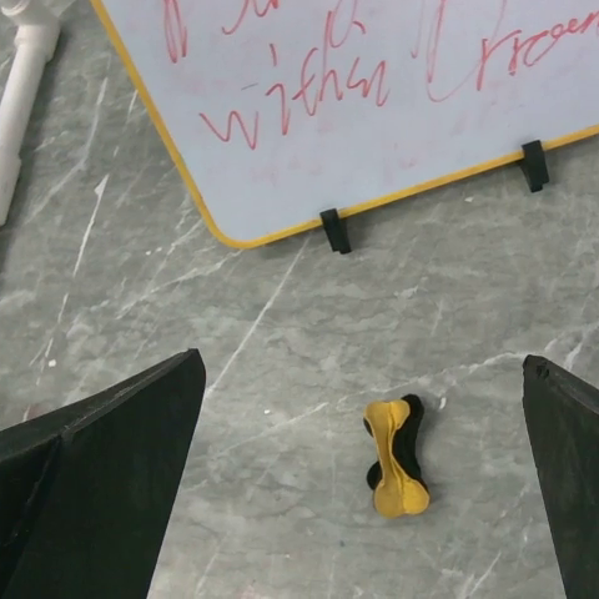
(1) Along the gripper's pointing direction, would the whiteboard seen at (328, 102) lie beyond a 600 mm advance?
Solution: No.
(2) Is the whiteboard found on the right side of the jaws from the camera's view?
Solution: No.
